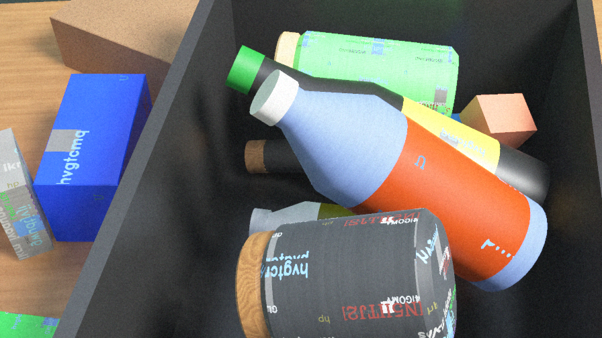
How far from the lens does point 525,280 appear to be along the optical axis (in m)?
0.610

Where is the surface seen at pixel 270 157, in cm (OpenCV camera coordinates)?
(-2.7, -1.0, 66.5)

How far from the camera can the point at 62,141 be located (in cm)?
62.2

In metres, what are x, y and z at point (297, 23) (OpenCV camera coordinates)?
(-0.003, -0.125, 0.651)

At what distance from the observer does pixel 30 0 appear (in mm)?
2118

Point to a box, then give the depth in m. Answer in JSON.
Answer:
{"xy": [90, 151], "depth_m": 0.614}

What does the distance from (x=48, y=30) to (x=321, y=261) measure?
0.575m

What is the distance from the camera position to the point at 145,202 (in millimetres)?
481

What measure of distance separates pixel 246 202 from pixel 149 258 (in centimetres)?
17.8

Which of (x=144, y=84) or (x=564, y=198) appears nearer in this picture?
(x=564, y=198)

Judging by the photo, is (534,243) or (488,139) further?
(488,139)

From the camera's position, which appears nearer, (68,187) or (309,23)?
(68,187)

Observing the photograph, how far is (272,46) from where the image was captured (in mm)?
674

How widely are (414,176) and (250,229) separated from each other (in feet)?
0.679

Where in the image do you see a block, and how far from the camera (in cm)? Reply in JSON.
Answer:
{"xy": [500, 118], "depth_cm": 56.0}

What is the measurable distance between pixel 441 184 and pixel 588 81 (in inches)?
6.25

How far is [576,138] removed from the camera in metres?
0.533

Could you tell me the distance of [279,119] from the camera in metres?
0.424

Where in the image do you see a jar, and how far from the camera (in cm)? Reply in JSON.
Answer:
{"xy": [349, 278], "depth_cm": 38.5}

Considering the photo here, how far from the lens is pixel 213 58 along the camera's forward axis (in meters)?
0.607
